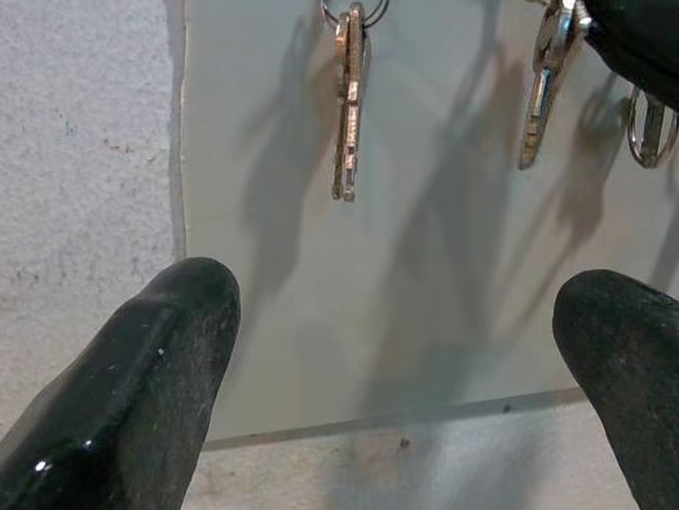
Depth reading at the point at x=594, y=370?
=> 3.4 inches
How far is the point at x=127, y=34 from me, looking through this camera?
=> 6.4 inches
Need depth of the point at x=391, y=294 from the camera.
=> 8.6 inches
